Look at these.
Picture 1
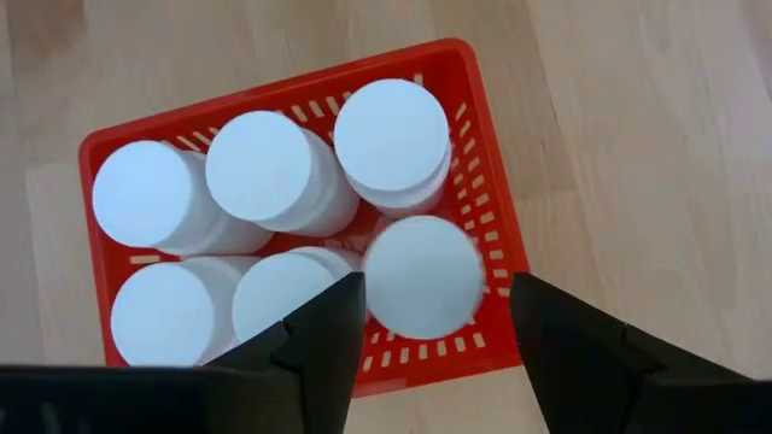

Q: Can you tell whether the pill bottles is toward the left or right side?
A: left
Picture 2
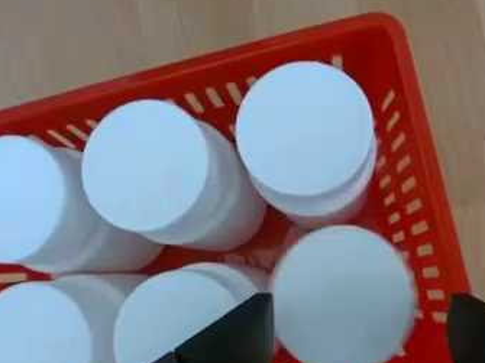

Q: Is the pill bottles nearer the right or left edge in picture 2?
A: left
